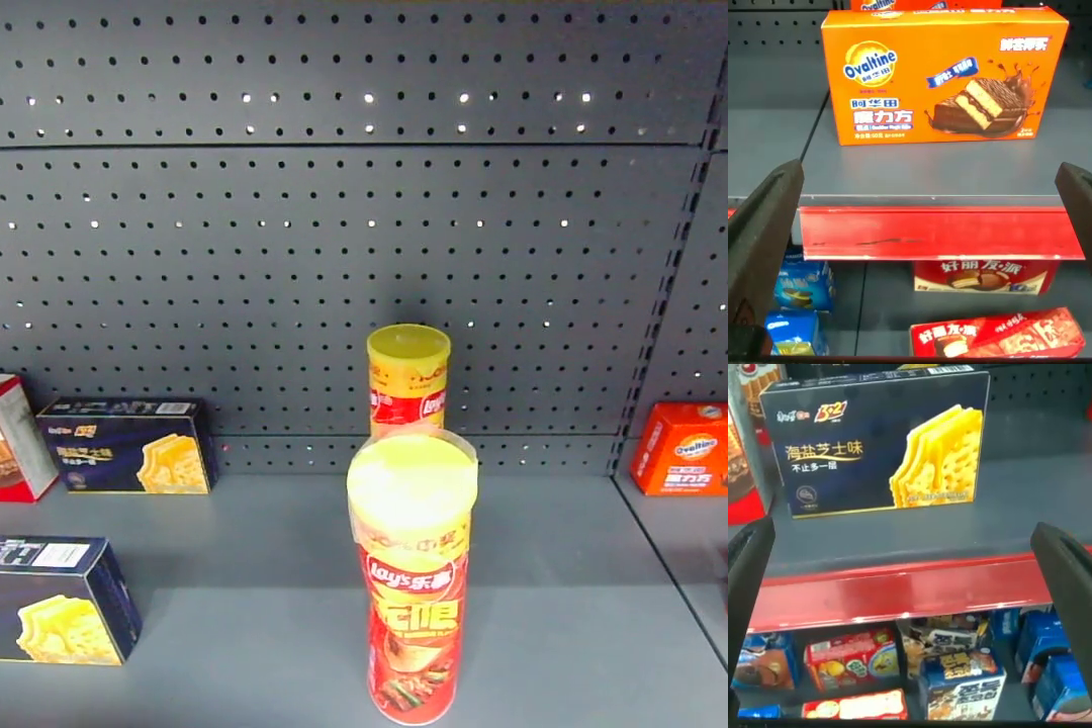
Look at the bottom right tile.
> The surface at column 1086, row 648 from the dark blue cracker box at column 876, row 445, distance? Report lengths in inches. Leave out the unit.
8.0
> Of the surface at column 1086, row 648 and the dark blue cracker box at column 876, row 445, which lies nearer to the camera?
surface at column 1086, row 648
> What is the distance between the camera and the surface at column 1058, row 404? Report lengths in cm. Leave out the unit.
48.7
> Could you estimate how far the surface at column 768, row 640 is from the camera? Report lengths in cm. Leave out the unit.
53.2
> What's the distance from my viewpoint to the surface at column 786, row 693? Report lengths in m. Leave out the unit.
0.578
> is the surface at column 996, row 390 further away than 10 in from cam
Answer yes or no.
Yes
